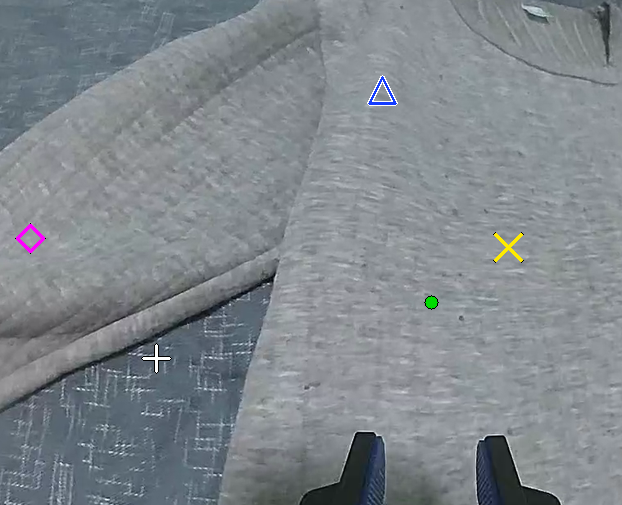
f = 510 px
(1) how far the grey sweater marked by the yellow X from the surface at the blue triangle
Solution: 0.109 meters
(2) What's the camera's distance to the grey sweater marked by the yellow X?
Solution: 0.239 meters
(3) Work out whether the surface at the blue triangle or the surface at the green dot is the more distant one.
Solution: The surface at the blue triangle
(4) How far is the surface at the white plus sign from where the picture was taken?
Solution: 0.213 meters
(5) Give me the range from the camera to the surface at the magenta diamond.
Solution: 0.216 meters
